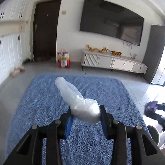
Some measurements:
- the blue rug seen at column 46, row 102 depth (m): 0.32
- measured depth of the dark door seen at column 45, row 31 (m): 1.84
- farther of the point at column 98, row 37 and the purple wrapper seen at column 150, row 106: point at column 98, row 37
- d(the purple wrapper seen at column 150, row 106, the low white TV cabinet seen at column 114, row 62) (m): 1.59
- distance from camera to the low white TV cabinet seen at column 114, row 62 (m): 1.56
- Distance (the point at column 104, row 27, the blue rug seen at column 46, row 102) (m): 1.73
